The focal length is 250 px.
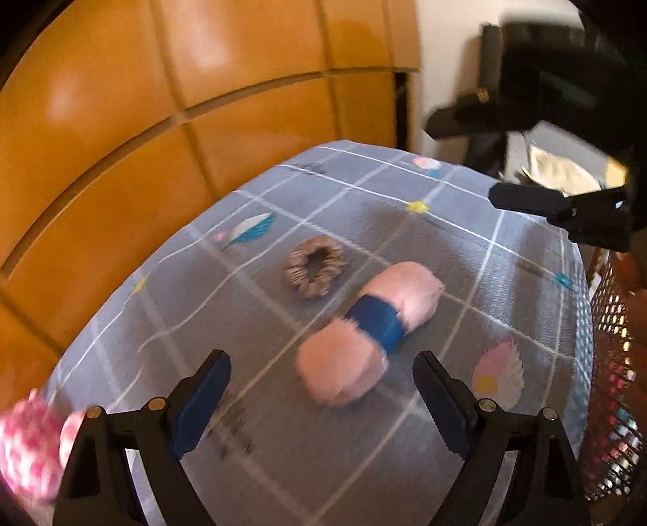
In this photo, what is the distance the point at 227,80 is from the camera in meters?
0.277

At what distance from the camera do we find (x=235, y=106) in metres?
0.317

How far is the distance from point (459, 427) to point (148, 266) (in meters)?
0.370

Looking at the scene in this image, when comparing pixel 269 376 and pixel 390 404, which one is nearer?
pixel 390 404

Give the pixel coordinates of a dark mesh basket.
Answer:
[611, 365]

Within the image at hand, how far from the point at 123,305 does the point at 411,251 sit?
0.353 meters

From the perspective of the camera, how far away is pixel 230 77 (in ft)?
0.914

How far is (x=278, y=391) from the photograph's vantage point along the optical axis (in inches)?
6.84

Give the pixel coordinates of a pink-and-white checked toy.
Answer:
(28, 449)

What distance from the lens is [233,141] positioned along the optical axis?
1.160ft

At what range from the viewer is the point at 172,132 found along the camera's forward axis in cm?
26.4

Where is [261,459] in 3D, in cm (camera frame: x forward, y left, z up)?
(13.9, 4.2, -12.5)

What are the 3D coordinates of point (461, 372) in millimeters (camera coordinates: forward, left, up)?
(161, -108, -69)

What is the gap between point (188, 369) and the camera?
0.189 metres

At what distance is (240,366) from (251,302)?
6.5 cm

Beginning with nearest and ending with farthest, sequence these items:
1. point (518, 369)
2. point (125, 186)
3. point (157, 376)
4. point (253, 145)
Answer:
point (518, 369)
point (157, 376)
point (125, 186)
point (253, 145)

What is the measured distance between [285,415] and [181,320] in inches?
5.69

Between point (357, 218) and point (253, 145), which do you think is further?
point (253, 145)

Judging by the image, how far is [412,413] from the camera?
0.490 ft
